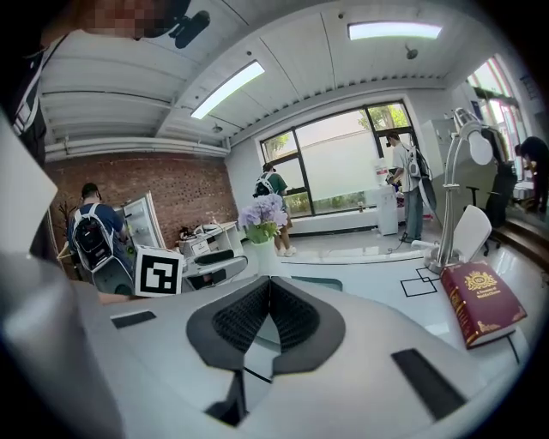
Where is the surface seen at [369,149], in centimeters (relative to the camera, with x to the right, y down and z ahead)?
(200.6, -137.6, 217.6)

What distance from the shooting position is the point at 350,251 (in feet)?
6.115

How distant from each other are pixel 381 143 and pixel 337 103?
3.994 feet

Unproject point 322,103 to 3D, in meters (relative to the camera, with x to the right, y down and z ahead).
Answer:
(0.974, -2.231, 2.015)

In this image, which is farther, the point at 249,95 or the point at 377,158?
the point at 377,158

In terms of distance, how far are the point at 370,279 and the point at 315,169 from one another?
9.228ft

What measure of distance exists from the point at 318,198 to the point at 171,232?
10.409ft

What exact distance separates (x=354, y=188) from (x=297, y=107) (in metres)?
2.097

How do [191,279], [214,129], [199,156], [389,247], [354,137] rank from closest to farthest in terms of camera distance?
[191,279], [389,247], [214,129], [354,137], [199,156]

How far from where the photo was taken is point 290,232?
10.175ft

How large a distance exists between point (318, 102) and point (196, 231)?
11.183ft

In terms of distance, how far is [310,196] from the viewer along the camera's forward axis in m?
2.931

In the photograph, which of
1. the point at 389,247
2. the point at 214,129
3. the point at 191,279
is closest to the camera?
the point at 191,279

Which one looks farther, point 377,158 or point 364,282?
point 377,158

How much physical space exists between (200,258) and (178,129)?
307.3 cm

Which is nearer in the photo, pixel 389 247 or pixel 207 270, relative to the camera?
pixel 207 270

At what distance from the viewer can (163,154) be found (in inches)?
79.51

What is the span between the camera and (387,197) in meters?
1.777

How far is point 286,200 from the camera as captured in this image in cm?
323.2

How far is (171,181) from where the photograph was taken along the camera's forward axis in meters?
2.185

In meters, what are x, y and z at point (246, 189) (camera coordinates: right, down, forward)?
(-0.697, -0.675, 3.351)

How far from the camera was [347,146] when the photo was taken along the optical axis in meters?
2.354

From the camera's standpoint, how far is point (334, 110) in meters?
2.147
